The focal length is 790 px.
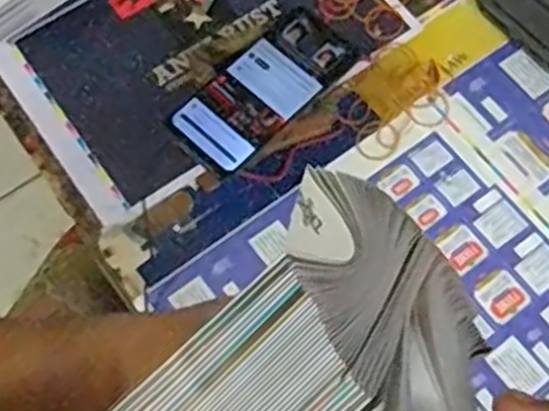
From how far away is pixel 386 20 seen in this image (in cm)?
72.2

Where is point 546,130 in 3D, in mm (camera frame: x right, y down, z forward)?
(237, -65, 678)

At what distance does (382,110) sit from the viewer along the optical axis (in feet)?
2.263

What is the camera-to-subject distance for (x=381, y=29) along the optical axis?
718 mm

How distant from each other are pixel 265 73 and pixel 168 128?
0.319 ft

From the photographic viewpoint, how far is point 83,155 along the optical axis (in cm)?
67.3

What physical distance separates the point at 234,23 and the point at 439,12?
0.190m

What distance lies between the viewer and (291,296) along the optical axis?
0.202m

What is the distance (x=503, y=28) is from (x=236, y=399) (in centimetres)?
58.6

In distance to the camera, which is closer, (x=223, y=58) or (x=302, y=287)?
(x=302, y=287)

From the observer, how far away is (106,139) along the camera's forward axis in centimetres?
67.6

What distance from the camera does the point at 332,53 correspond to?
0.646 meters

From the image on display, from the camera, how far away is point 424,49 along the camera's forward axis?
2.331ft

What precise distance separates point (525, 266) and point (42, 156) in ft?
1.355

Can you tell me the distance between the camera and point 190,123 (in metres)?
0.631

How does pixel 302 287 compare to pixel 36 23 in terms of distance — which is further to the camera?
pixel 36 23

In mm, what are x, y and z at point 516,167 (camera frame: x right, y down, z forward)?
(207, -32, 666)

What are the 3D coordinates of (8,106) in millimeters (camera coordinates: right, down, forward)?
(-233, -87, 693)

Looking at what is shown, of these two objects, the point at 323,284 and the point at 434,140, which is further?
the point at 434,140

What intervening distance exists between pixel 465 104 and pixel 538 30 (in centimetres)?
10.0

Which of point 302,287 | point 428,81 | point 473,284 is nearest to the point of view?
point 302,287

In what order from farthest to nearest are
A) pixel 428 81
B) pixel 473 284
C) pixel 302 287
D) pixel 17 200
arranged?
pixel 17 200, pixel 428 81, pixel 473 284, pixel 302 287
